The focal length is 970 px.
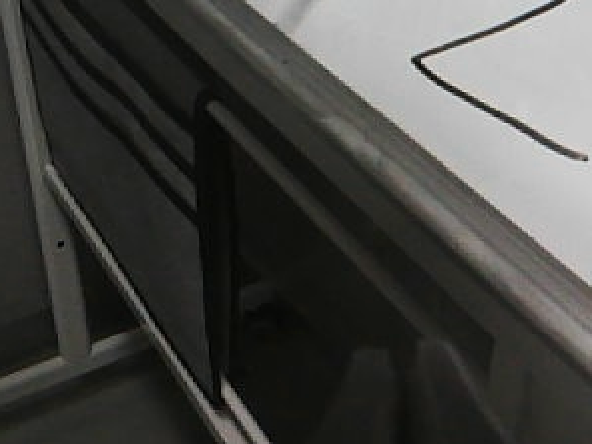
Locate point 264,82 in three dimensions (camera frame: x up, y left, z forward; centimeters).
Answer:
(6.2, 1.4, 43.3)

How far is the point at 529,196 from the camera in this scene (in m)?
0.318

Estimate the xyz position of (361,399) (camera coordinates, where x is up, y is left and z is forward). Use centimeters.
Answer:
(-1.8, -0.7, 9.8)

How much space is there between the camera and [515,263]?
31.1cm

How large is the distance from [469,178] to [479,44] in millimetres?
53

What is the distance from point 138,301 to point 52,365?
485 millimetres

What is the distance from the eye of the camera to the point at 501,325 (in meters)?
0.330

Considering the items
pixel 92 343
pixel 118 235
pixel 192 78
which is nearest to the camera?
pixel 192 78

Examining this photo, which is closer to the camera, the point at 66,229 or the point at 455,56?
the point at 455,56

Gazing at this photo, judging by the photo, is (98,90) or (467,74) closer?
(467,74)

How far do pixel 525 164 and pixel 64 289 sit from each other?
1.063 meters

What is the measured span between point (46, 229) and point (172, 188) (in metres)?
0.568

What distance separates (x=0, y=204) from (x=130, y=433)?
0.355m

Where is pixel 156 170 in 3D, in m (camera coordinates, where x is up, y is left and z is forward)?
(0.039, 0.102, 0.740)

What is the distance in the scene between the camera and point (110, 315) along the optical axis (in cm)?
139.1

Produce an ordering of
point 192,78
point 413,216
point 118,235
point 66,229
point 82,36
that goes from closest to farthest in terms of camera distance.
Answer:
1. point 413,216
2. point 192,78
3. point 82,36
4. point 118,235
5. point 66,229

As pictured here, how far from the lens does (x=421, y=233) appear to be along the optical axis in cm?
35.0

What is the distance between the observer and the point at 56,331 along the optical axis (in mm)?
1376

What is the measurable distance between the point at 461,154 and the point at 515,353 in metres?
0.072

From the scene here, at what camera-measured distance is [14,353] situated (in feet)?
4.498

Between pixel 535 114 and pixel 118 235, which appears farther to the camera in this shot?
pixel 118 235

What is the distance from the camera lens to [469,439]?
0.090m

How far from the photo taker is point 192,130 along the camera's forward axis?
636 millimetres
